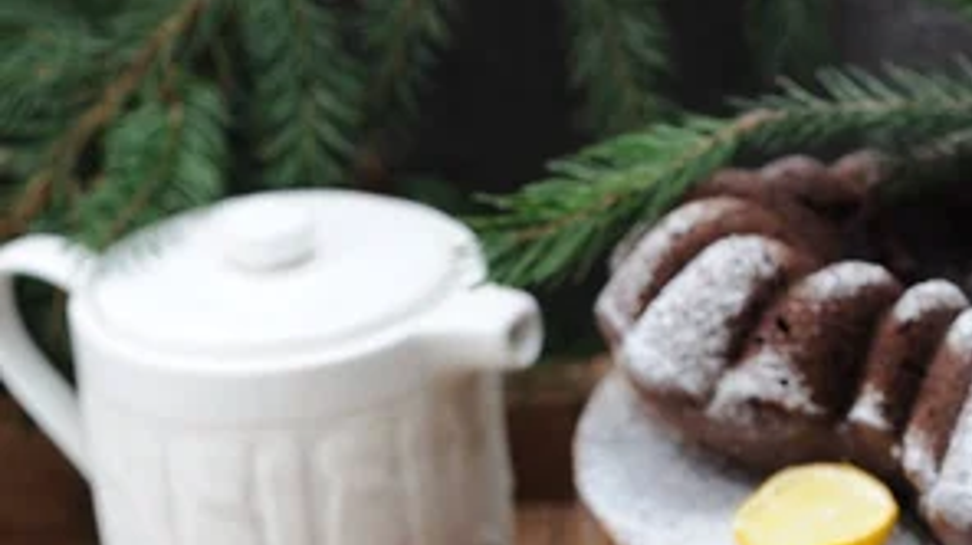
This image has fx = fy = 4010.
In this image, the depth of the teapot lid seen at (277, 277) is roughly one hundred six centimetres.
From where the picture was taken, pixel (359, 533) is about one hundred six centimetres away.
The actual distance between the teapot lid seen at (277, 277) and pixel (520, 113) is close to eighteen centimetres.
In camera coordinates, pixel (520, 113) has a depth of one hundred twenty-two centimetres.
